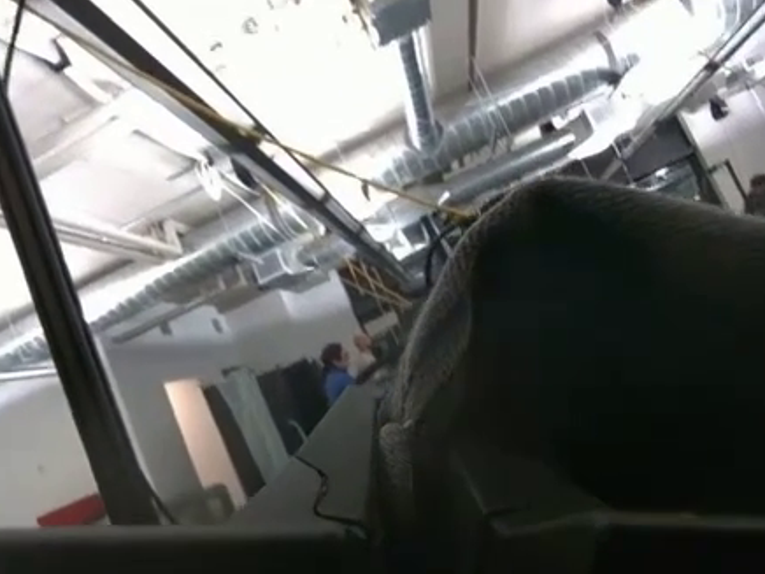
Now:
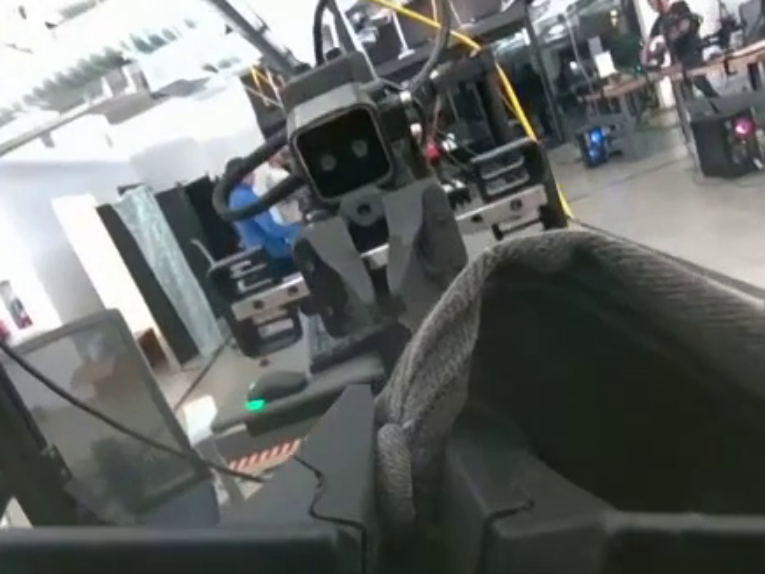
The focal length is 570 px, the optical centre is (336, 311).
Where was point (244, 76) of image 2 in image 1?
[341, 269]
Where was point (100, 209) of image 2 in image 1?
[206, 391]
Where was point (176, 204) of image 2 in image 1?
[274, 385]
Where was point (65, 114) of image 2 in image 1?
[183, 306]
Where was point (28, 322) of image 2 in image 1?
hidden
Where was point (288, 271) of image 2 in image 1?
hidden
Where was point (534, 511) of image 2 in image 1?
on the gripper
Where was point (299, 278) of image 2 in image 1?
hidden
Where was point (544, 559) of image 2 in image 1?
on the gripper
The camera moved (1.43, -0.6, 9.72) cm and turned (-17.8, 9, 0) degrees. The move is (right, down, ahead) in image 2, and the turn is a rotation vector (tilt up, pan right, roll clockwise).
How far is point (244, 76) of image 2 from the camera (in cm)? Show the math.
Same point in image 1: (341, 269)
Lens distortion: small
Corrected for the turn = (341, 269) rotated by (17.8, -9, 0) degrees = (247, 79)
Shift in x = 247 - 244 = 3 px, too small to triangulate
Depth: about 508.2 cm
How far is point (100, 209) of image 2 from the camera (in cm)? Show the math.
Same point in image 1: (206, 391)
Lens distortion: small
Corrected for the turn = (206, 391) rotated by (17.8, -9, 0) degrees = (106, 212)
Shift in x = 106 - 100 = 6 px, too small to triangulate
Depth: about 503.5 cm
